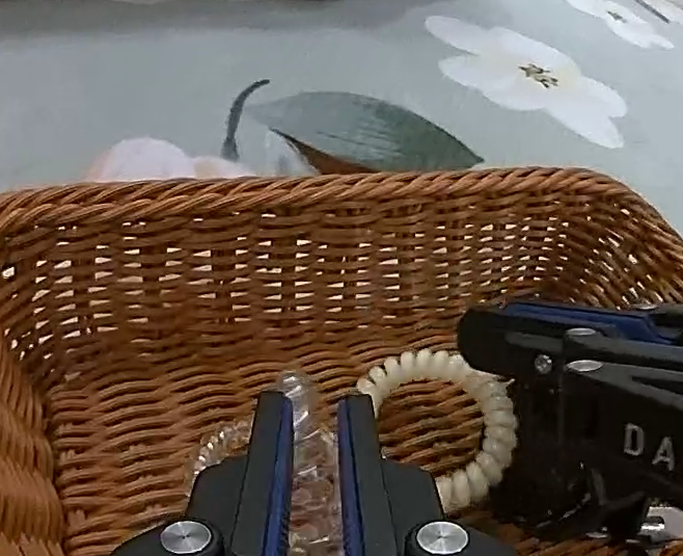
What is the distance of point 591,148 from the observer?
440 millimetres

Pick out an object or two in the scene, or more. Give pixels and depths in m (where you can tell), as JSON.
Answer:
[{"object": "clear bead bracelet", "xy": [308, 470]}, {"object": "cream coil bracelet", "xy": [474, 428]}, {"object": "brown wicker basket", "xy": [168, 262], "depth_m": 0.200}]

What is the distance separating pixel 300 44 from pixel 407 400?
1.002 feet

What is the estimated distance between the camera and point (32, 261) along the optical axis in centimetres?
17.8

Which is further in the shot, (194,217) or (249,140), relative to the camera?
(249,140)

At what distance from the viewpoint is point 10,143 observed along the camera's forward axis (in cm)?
28.4

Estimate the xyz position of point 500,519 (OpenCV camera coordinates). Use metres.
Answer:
(0.051, 0.077, 0.191)

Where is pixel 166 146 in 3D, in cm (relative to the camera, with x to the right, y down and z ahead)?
(-8.9, -6.7, 31.4)

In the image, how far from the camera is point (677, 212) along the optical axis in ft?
1.347

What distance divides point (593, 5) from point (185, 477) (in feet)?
2.726

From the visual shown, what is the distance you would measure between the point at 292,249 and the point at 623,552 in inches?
6.15

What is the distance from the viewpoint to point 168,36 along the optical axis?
0.397 meters

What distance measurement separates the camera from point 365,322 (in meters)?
0.243

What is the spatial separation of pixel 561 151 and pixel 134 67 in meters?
0.287

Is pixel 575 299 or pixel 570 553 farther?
pixel 575 299

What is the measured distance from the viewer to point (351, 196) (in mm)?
218

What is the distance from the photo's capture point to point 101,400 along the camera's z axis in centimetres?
19.2
